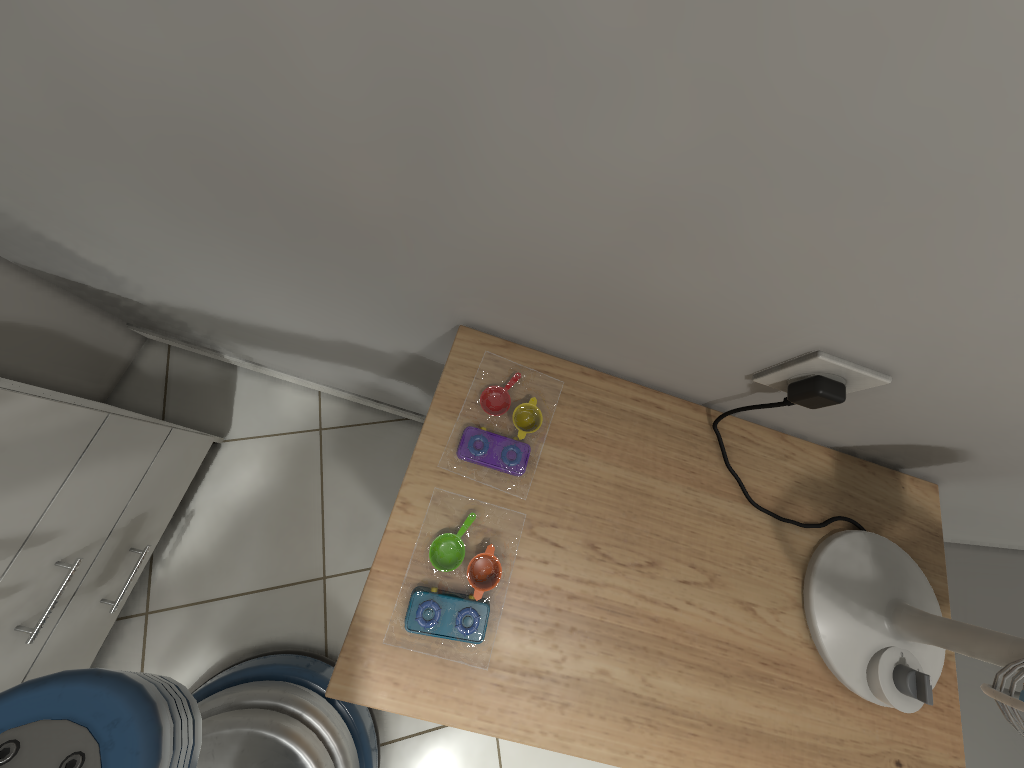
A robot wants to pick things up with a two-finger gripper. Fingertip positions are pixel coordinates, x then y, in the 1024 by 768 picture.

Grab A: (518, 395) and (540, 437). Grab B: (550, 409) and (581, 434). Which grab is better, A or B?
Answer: A

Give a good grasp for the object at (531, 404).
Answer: [[513, 402], [545, 427]]

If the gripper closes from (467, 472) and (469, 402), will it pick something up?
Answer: Yes

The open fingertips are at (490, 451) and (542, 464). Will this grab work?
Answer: No

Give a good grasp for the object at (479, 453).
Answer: [[487, 480], [504, 426]]

